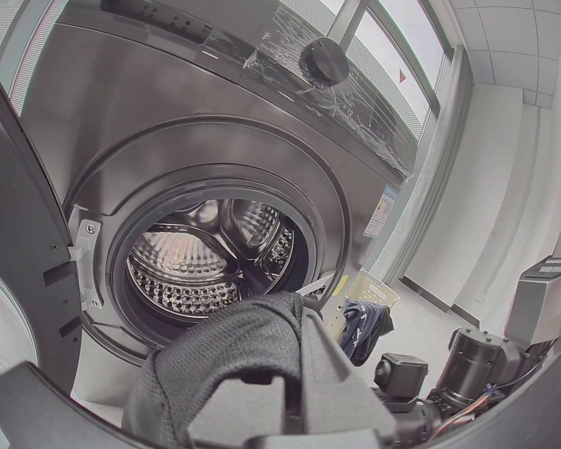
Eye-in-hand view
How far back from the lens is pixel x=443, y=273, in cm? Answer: 172.0 cm
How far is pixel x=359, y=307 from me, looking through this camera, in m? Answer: 0.582 m
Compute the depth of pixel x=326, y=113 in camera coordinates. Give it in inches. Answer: 8.5 in
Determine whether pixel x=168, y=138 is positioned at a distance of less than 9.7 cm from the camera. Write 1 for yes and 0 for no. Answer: 0
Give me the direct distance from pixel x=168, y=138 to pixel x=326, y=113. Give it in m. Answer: 0.183 m
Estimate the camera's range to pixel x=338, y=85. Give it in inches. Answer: 7.9 in
